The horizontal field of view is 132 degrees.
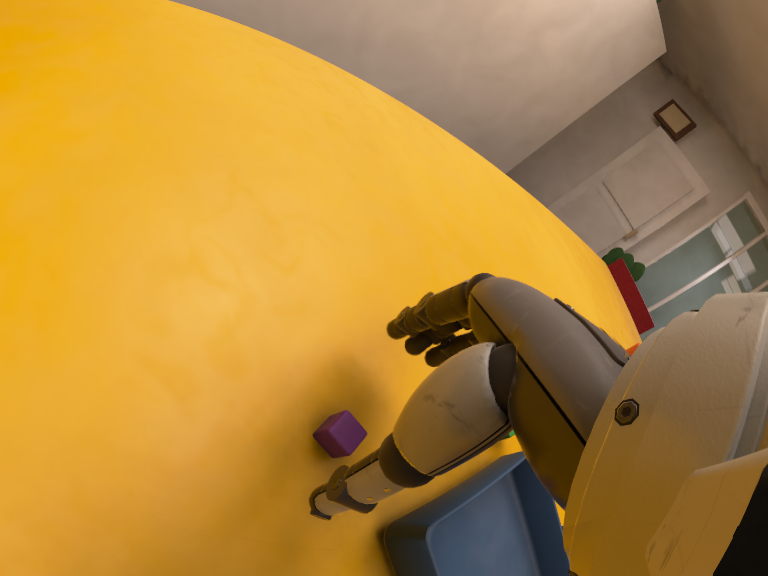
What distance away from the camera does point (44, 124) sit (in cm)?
11.3

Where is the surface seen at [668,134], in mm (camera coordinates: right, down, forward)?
(3325, -1794, 2611)

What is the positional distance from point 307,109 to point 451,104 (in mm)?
2097

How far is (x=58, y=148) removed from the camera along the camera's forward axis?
11.9 cm

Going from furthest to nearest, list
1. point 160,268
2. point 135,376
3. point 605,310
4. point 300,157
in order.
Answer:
1. point 605,310
2. point 300,157
3. point 160,268
4. point 135,376

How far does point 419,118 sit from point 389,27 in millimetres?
1382

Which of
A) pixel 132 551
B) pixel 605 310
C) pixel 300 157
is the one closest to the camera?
pixel 132 551

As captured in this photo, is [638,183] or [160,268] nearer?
[160,268]

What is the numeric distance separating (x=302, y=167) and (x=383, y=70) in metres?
1.84

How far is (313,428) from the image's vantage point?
161 mm

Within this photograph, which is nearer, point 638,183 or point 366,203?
point 366,203

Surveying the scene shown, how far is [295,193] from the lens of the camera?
0.789 feet

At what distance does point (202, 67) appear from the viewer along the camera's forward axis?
0.24 metres

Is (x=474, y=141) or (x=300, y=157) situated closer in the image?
(x=300, y=157)

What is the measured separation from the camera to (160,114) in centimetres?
18.4

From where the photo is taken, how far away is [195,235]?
0.17 metres

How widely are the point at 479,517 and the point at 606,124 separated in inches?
182.19

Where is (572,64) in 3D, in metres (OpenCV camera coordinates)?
(1.396, -1.656, 1.813)

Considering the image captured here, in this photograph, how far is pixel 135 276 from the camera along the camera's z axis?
133mm

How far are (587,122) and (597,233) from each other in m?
1.56

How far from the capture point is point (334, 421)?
15.3 centimetres

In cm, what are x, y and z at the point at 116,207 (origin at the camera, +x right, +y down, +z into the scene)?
(-14.6, -4.4, 13.8)

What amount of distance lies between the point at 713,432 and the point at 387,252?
0.873 feet
